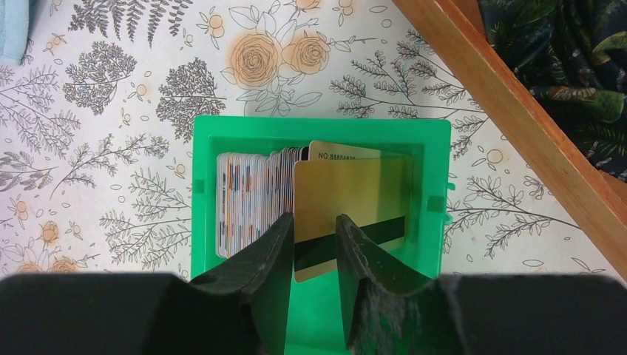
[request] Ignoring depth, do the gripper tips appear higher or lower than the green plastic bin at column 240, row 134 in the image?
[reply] lower
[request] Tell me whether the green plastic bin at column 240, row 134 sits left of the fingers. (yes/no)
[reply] yes
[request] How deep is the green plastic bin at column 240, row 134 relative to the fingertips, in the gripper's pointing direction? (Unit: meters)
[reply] 0.034
